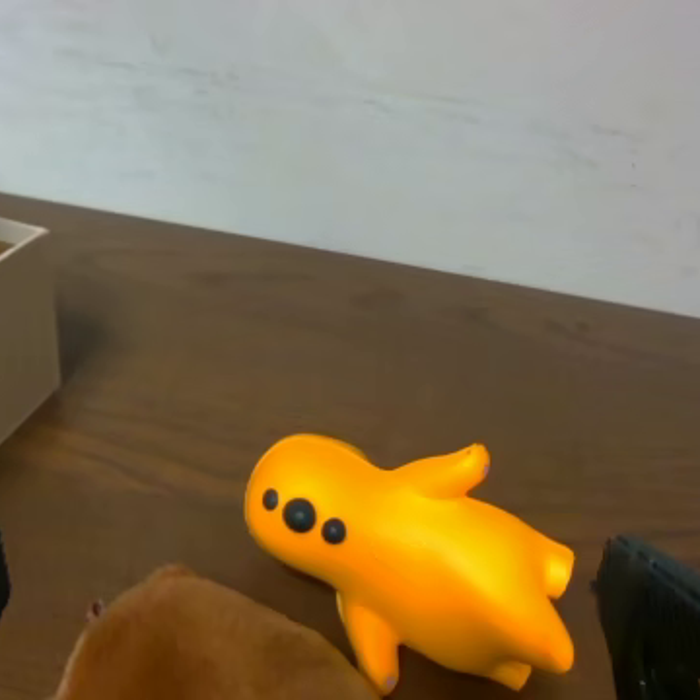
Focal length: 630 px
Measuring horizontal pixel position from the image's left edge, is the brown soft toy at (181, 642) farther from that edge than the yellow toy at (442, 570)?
no
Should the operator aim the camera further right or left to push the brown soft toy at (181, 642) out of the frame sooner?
right
